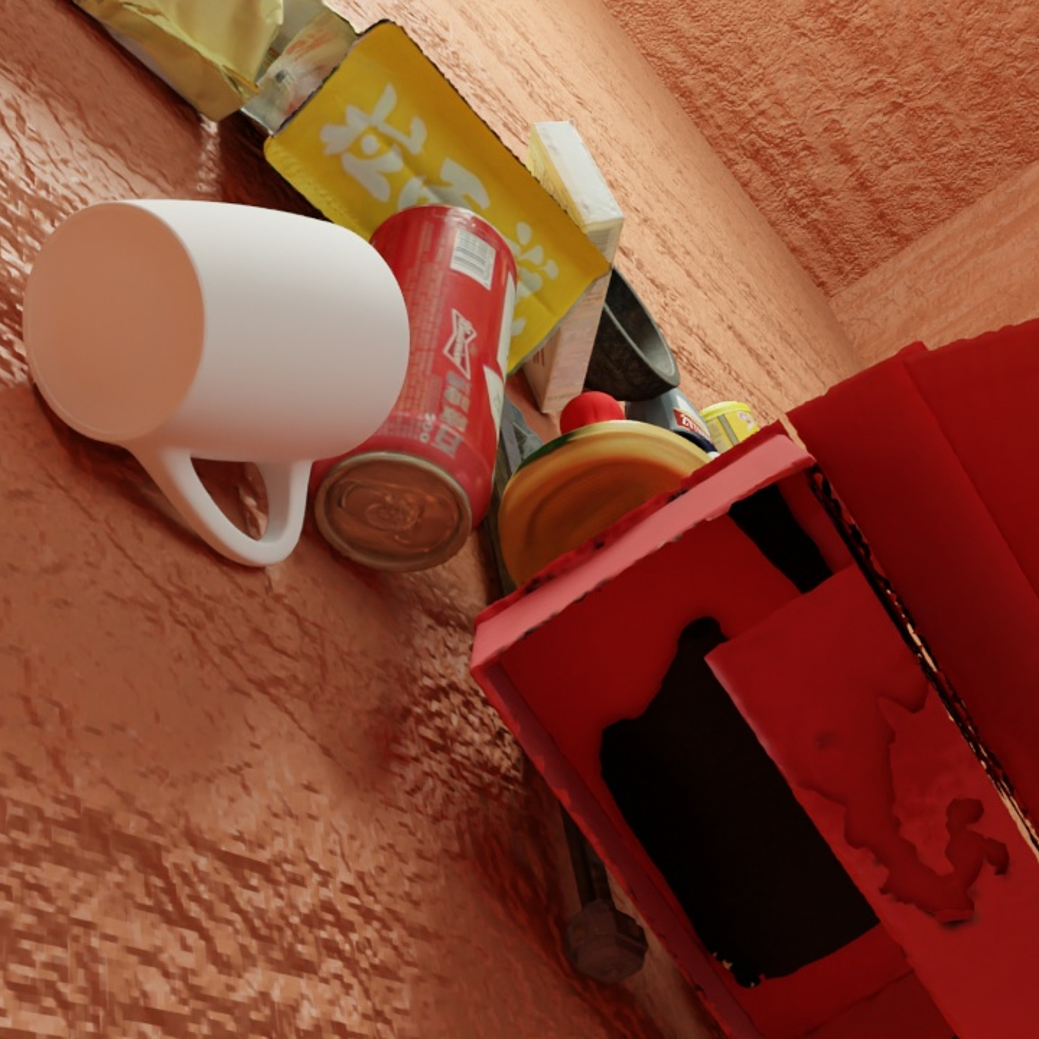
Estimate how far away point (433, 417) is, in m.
0.49
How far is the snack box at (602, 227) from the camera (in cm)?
74.9
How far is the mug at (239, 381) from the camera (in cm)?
41.0
